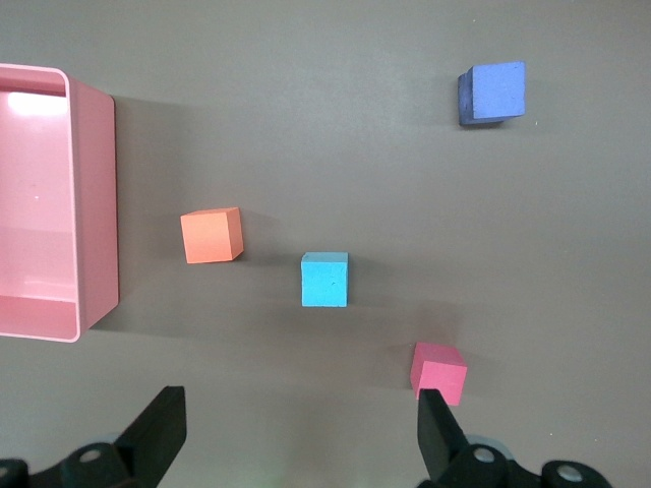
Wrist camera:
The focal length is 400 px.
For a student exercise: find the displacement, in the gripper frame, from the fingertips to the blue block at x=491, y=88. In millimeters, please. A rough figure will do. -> 197 right; 220 up; 306 forward
